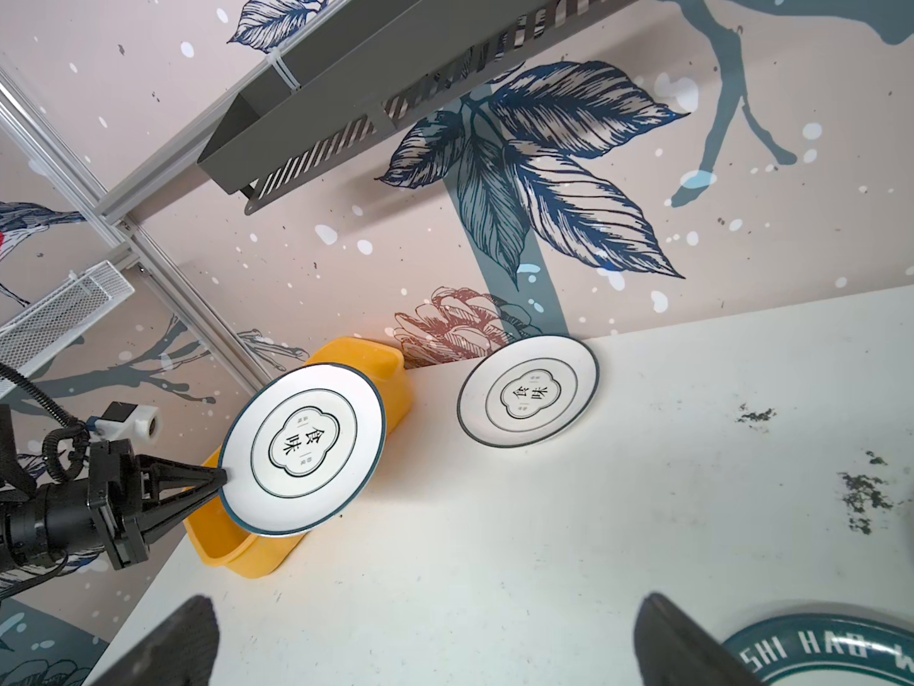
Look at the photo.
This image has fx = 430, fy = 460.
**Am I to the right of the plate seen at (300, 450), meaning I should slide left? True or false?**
True.

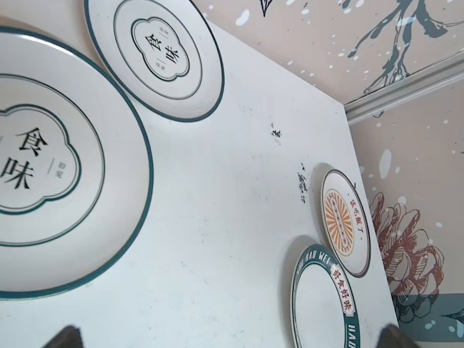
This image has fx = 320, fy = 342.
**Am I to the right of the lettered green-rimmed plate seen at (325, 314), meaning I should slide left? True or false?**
False.

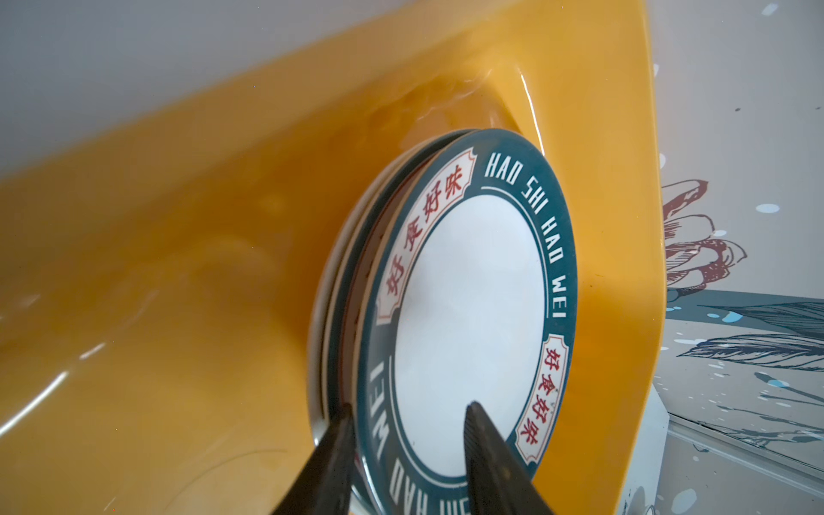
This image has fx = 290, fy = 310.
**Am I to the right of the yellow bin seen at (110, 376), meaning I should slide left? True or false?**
True.

